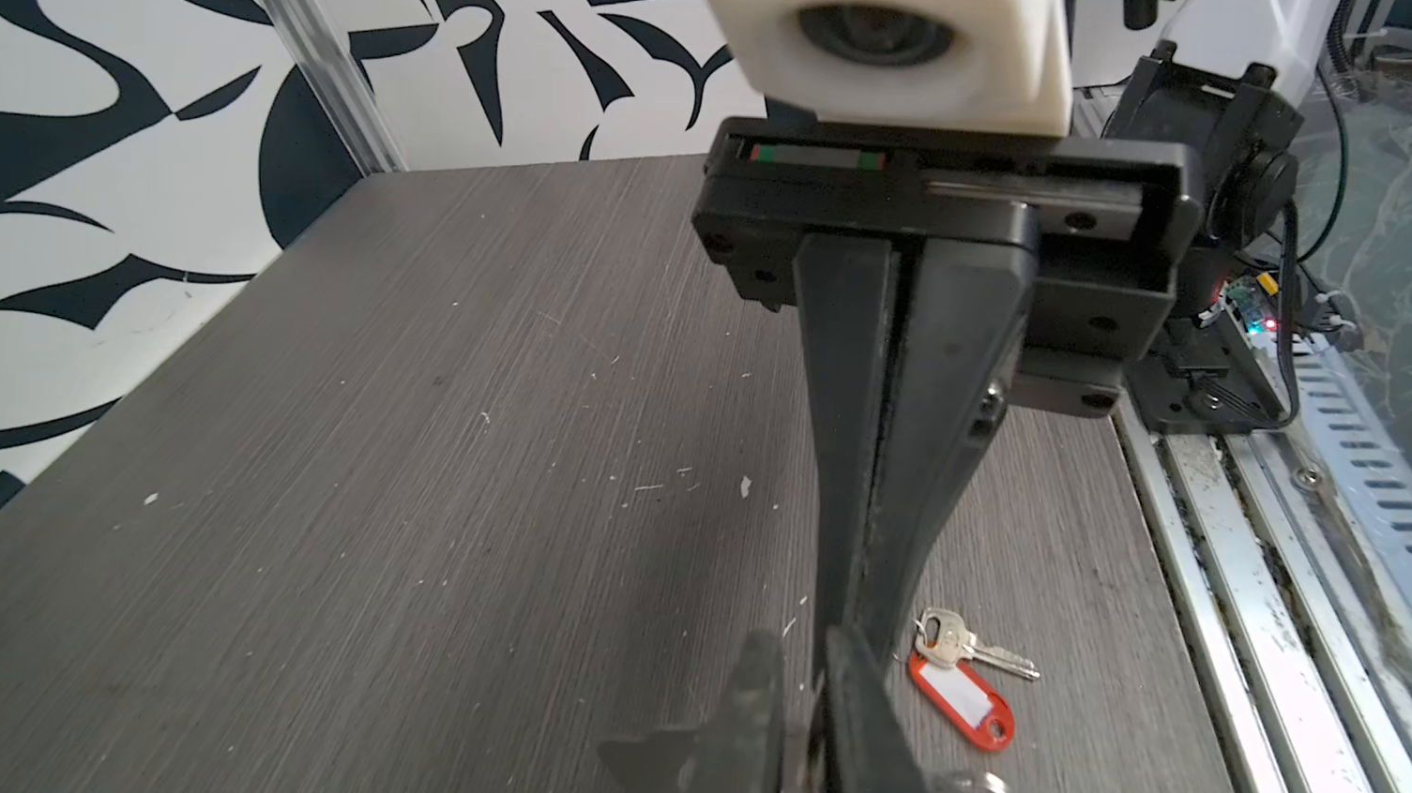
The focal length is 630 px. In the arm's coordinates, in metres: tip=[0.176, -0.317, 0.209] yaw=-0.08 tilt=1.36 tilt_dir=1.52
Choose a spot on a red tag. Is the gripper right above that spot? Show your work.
Red tag: pixel (962, 693)
Spot straight below the gripper: below the picture
Offset right in the picture ≈ 0.045 m
Offset up in the picture ≈ 0.070 m
Picture right, in the arm's axes = (cos(yaw), sin(yaw)) = (cos(-0.08), sin(-0.08)) = (0.997, -0.080)
Picture up, in the arm's axes = (-sin(yaw), cos(yaw)) = (0.080, 0.997)
Move = offset right · picture right + offset up · picture up = 0.045 · (0.997, -0.080) + 0.070 · (0.080, 0.997) = (0.050, 0.066) m
Target = tip + move = (0.176, -0.317) + (0.050, 0.066) = (0.226, -0.251) m
Distance to move = √(0.050² + 0.066²) = 0.083 m
Lined up (within 0.02 m)? 0.083 ≥ 0.02, so no
